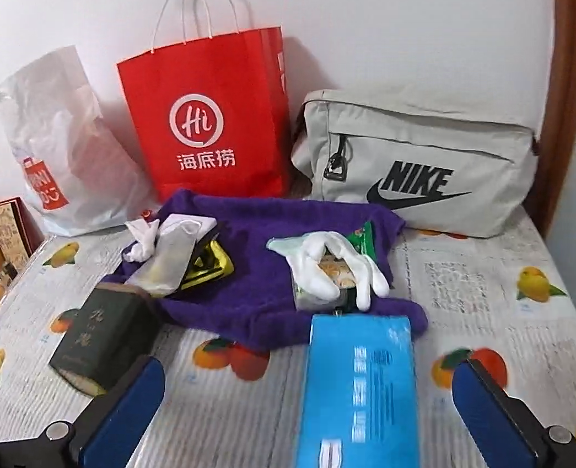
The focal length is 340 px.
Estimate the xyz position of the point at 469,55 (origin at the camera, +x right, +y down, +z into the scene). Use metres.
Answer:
(0.298, -0.309, 0.458)

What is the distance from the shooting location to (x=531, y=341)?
0.956ft

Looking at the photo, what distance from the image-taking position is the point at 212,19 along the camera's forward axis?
47.7 centimetres

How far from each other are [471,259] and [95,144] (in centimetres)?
58.7

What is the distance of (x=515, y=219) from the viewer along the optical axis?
0.468 metres

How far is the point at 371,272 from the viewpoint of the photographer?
1.075ft

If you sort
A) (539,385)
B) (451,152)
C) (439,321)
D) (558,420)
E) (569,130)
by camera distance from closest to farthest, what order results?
(558,420) → (539,385) → (439,321) → (451,152) → (569,130)

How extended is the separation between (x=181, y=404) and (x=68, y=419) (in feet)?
0.470

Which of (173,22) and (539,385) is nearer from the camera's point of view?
(539,385)

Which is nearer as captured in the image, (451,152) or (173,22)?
(451,152)

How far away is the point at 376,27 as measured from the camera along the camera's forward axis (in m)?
0.461

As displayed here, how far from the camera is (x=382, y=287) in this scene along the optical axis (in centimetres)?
31.5

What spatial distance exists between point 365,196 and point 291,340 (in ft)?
0.757

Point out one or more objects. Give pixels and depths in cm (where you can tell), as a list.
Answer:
- mesh pouch (170,262)
- white Miniso plastic bag (65,152): 42.7 cm
- knotted white cloth (143,237): 44.6 cm
- white glove (311,265): 34.4 cm
- blue tissue pack (358,400): 22.2 cm
- red paper bag (214,113): 46.0 cm

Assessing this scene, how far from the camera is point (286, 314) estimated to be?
324 millimetres

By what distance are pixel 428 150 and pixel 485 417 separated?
396 mm

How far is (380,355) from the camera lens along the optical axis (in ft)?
0.821

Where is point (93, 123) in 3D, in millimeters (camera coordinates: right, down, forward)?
(-324, -188, 478)
